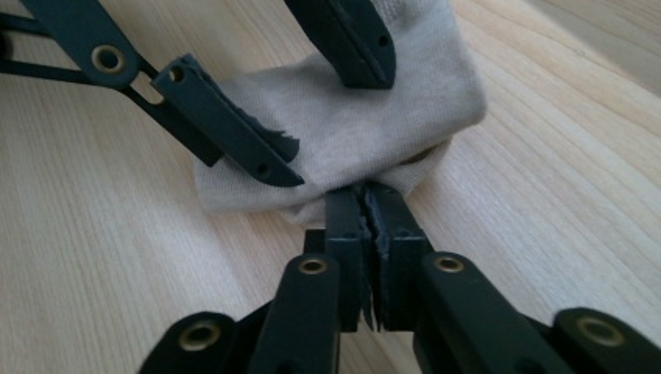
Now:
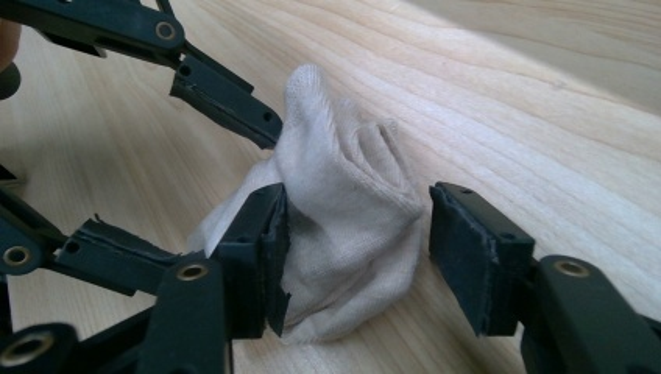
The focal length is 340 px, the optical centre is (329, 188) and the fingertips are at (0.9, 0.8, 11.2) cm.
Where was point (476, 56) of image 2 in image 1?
[511, 12]
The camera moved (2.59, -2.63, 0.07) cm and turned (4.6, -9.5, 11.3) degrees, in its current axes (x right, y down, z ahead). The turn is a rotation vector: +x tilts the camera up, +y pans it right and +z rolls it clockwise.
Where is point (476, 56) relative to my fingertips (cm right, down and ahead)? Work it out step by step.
In image 1: (511, 12)
Lens distortion: small
Without the rotation = (511, 12) rotated by (-4.6, 9.5, -11.3) degrees = (541, -9)
Parallax in x = 541 - 476 = 65 px
Pixels from centre = 541 - 329 = 212 px
Depth = (focal length × move right - pixels from centre × move ahead) / parallax = (340 × 2.59 - 212 × 0.07) / 65 = (880.6 - 14.84) / 65 = 865.76 / 65 = 13.3 cm
Right of the camera = (x - centre x) × depth / focal length = (476 - 329) × 13.3 / 340 = 5.8 cm
Down from the camera = (y - centre y) × depth / focal length = (56 - 188) × 13.3 / 340 = -5.2 cm
Offset = (right, down, depth) - fingertips = (5.8, -5.2, 13.3) - (0.9, 0.8, 11.2) = (4.9, -6.0, 2.1) cm
Between the fingers? no
